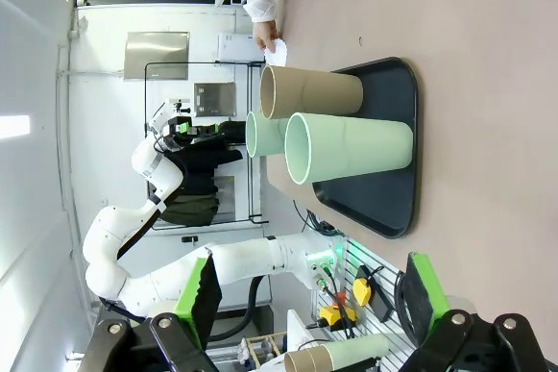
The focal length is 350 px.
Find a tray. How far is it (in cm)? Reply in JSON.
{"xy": [378, 201], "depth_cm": 54.4}
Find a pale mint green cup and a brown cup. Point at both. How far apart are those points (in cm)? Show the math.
Pale mint green cup: pixel (325, 146), depth ≈ 39.1 cm
Brown cup: pixel (291, 90), depth ≈ 50.8 cm
Gap in the image plane ≈ 9.9 cm
Depth gap = 50.8 − 39.1 = 11.7 cm
Distance = √(gap in the image plane² + depth gap²) = √(9.9² + 11.7²) = 15.3 cm
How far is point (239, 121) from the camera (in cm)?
412.9
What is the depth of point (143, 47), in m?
3.720
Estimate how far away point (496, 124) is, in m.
0.326
